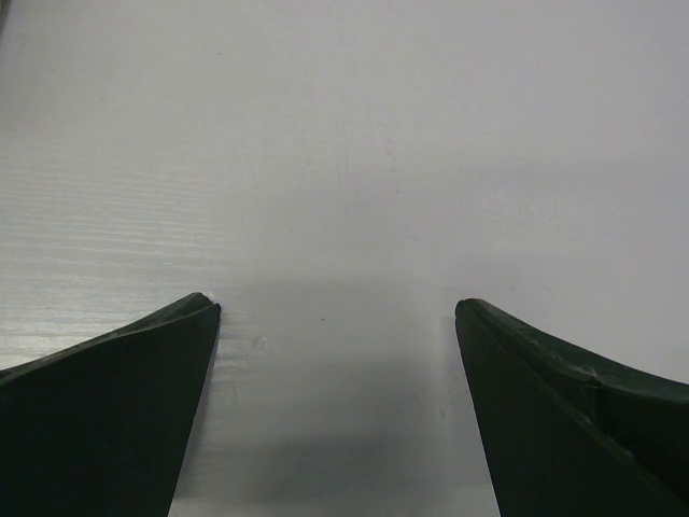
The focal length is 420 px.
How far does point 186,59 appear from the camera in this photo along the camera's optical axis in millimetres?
181

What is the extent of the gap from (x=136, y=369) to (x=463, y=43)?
21.2cm

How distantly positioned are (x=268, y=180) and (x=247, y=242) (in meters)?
0.028

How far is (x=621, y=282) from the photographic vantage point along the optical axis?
7.50 inches

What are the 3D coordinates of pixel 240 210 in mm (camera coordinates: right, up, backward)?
(-40, 17, -165)

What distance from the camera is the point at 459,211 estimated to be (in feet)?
0.606

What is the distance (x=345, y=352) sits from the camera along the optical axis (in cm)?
15.7

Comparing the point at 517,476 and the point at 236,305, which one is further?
the point at 236,305

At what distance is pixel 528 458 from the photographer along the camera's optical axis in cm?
9.4

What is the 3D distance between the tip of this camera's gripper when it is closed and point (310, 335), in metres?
0.016

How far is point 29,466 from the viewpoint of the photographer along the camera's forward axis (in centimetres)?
6.2

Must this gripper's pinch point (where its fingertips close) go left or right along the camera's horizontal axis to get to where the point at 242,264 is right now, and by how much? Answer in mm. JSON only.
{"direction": "left", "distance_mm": 35}

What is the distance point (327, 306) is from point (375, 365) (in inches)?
1.11

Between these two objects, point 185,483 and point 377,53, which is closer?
point 185,483

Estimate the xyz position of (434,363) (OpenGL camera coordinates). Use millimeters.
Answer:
(36, -42, -162)

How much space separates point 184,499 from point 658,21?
34.8 centimetres

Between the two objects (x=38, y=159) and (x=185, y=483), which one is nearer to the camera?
(x=185, y=483)

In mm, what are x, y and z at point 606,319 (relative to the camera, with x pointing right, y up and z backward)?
(116, -28, -183)

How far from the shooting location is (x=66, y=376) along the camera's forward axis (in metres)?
0.075

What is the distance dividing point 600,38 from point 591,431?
0.825ft

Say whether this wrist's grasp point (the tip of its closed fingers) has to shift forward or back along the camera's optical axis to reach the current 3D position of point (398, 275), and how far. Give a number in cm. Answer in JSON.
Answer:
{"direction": "forward", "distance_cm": 2.1}

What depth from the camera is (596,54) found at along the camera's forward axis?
23.5 cm

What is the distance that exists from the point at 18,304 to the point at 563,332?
0.206 metres

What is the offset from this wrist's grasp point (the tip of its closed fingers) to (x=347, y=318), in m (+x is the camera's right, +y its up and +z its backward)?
(0.005, -0.005, -0.011)

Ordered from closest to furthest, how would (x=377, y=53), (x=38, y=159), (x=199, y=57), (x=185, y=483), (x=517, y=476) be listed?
(x=517, y=476)
(x=185, y=483)
(x=38, y=159)
(x=199, y=57)
(x=377, y=53)

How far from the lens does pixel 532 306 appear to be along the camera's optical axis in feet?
0.583

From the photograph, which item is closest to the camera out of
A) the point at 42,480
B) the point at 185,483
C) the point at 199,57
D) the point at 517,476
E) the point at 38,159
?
the point at 42,480
